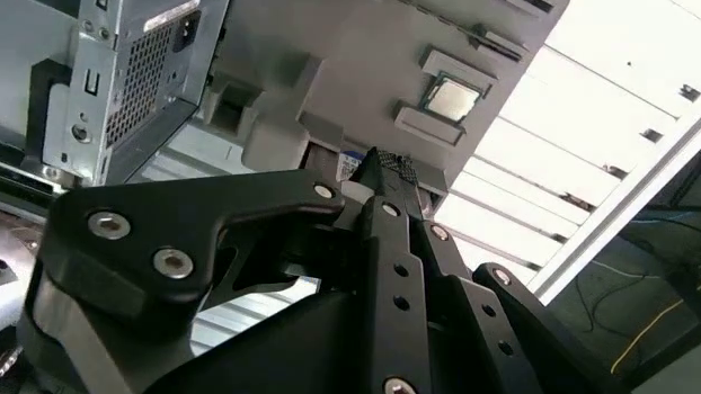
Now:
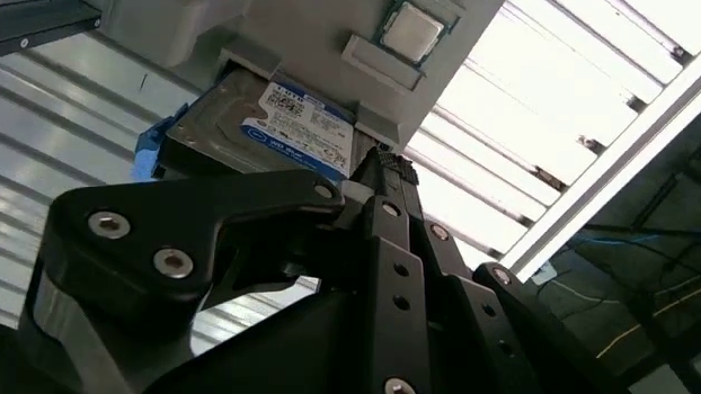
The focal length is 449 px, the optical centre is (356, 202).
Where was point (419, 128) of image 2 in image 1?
[462, 173]
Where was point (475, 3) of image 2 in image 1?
[504, 73]
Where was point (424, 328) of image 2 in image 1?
on the gripper
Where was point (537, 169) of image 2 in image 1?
[566, 194]
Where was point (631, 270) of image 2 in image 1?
[671, 246]
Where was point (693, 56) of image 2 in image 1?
[700, 93]
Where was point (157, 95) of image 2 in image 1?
[238, 160]
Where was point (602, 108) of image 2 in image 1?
[621, 141]
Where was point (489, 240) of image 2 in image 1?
[528, 256]
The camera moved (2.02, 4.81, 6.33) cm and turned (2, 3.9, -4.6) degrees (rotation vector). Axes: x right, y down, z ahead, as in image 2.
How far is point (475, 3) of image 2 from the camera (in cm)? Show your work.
Same point in image 1: (504, 73)
Lens distortion: small
With the camera's turn undone = (504, 73) rotated by (-2, -3.9, 4.6) degrees = (479, 103)
Shift in y = 103 − 3 = 100 px
Pixels from centre = 103 − 202 = -99 px
Depth = (focal length × move down − pixels from centre × move ahead) / shift = (449 × 4.81 − (-99) × 6.33) / 100 = (2159.69 − (-626.67)) / 100 = 2786.36 / 100 = 27.9 cm
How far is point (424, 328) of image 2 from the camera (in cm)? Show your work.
Same point in image 1: it moves with the camera, so can't triangulate
Depth by eye ≈ 8.0 cm
